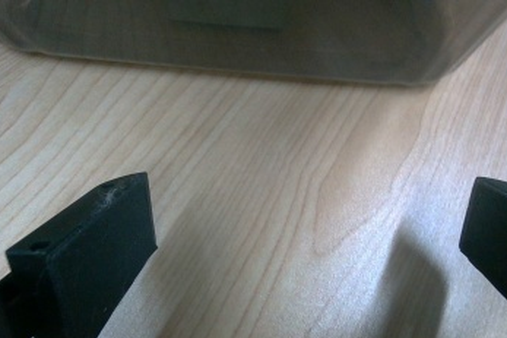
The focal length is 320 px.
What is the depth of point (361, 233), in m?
0.107
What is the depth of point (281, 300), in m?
0.097
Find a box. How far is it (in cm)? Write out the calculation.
Position in the image: (260, 35)
Edges: (2, 43), (481, 43)
Apparent size = 481 − 2 = 479 px
True size ≈ 18.2 cm
Distance = focal length × true size ÷ apparent size = 320 × 18.2 ÷ 479 = 12.2 cm
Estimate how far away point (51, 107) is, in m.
0.120
